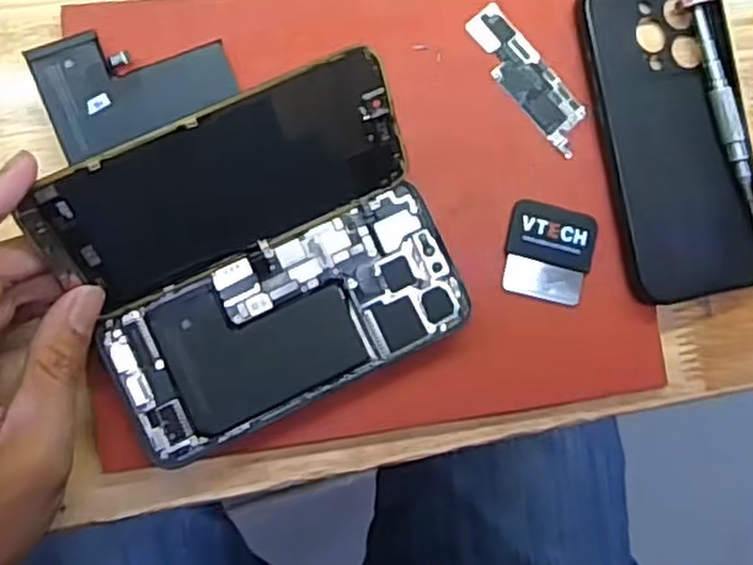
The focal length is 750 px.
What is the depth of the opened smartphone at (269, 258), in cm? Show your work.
Edges: (24, 233), (387, 82)
Actual size parallel to the image plane ≈ 15.7 cm
Size in pixels = √((387 - 24)² + (233 - 82)²) = 393 px
Depth = focal length · actual size / size in pixels = 750 · 15.7 / 393 = 30.0 cm
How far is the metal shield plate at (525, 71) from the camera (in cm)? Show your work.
Edges: (464, 25), (572, 152)
Actual size parallel to the image plane ≈ 7.5 cm
Size in pixels = √((572 - 464)² + (152 - 25)²) = 167 px
Depth = focal length · actual size / size in pixels = 750 · 7.5 / 167 = 33.7 cm
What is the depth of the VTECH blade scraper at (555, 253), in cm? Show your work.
Edges: (558, 206), (537, 300)
Actual size parallel to the image plane ≈ 4.3 cm
Size in pixels = √((558 - 537)² + (300 - 206)²) = 96 px
Depth = focal length · actual size / size in pixels = 750 · 4.3 / 96 = 33.6 cm
